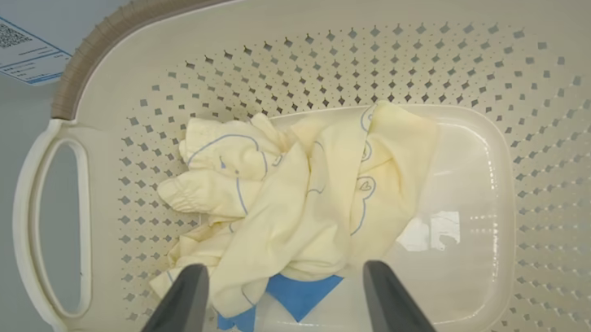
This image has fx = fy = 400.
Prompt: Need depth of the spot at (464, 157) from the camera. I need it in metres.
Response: 0.286 m

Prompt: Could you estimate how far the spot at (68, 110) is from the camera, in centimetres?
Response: 21.2 cm

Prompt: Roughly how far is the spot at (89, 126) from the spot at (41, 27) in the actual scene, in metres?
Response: 0.086 m

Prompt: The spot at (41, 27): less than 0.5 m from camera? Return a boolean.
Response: True

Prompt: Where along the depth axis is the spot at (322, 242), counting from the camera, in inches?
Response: 10.1 in

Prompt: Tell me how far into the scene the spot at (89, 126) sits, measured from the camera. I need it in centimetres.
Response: 22.2 cm

